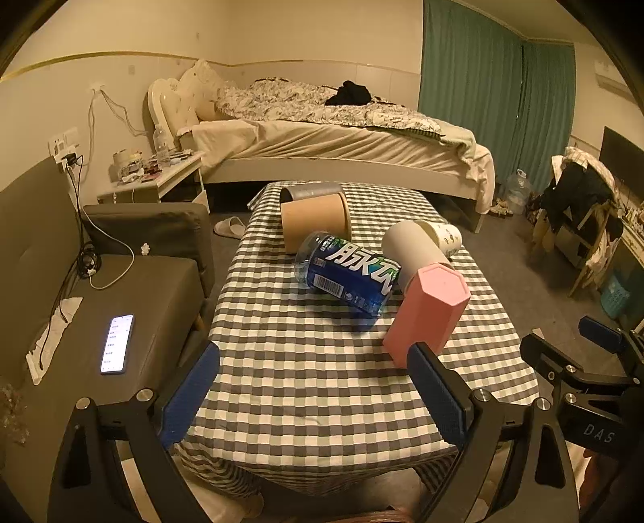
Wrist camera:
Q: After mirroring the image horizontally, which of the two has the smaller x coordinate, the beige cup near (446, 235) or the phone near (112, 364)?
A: the beige cup
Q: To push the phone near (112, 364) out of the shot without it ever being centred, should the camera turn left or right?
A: right
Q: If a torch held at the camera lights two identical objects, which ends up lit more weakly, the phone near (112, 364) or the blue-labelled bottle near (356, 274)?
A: the phone
